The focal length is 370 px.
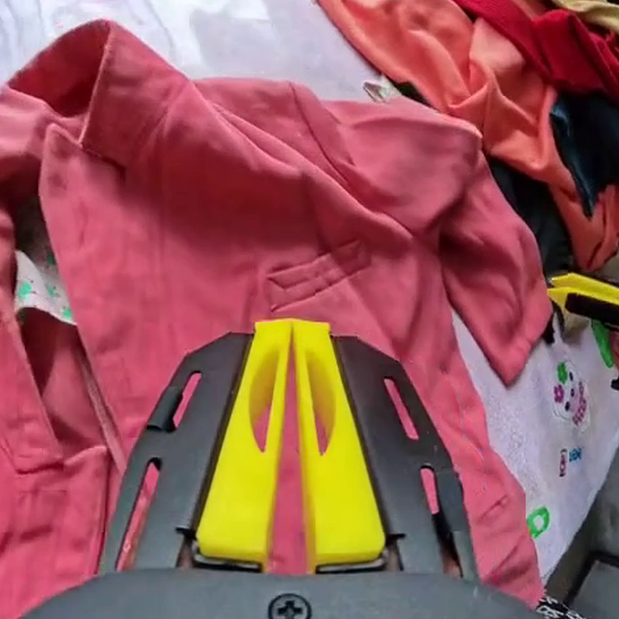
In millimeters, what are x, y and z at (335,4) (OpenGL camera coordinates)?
(44, 412, -404)

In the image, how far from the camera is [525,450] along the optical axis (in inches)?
15.54

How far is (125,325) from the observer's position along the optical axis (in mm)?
196

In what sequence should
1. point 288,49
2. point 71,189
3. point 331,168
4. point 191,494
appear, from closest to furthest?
point 191,494
point 71,189
point 331,168
point 288,49

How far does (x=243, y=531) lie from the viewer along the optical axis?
61mm

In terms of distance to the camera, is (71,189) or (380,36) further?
(380,36)

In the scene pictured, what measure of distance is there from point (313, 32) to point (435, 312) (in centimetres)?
36.2

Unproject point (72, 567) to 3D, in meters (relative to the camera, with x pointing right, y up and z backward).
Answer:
(-0.144, -0.159, -0.162)

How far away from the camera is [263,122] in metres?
0.251

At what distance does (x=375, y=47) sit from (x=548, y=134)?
24.3cm

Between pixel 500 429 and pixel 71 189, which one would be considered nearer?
pixel 71 189

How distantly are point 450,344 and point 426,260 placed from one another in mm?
84

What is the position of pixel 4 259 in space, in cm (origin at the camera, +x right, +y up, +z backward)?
(-17.4, 3.2, -16.6)

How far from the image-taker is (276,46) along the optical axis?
34.5 centimetres

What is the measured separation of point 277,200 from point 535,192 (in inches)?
14.84

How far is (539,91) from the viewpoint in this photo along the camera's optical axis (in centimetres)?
39.3

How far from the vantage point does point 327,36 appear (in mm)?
393

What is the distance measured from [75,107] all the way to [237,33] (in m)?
0.222

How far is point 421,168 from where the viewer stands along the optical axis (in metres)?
0.288

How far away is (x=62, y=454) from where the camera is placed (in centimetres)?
17.4

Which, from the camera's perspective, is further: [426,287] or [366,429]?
[426,287]

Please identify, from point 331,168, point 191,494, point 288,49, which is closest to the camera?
point 191,494

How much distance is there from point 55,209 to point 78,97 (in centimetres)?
8.0
